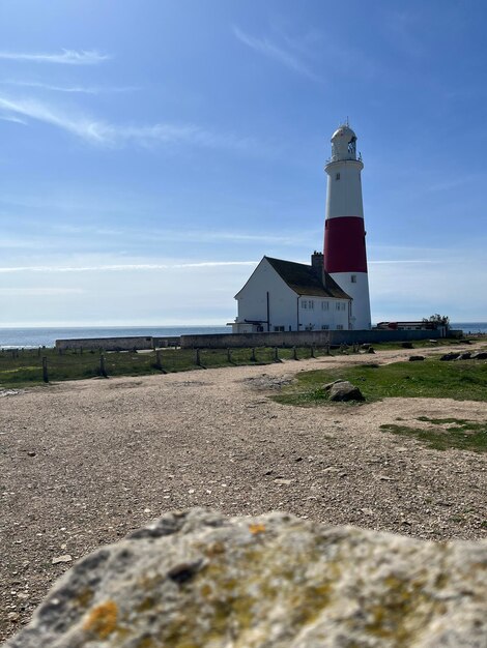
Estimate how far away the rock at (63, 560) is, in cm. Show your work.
Edges: (51, 560), (72, 558)
Physical size ≈ 24.5 cm
Apparent size = √((72 - 51)² + (560 - 558)²) = 21 px
Focal length ≈ 520 px
Depth = focal length · physical size / apparent size = 520 · 24.5 / 21 = 606.7 cm
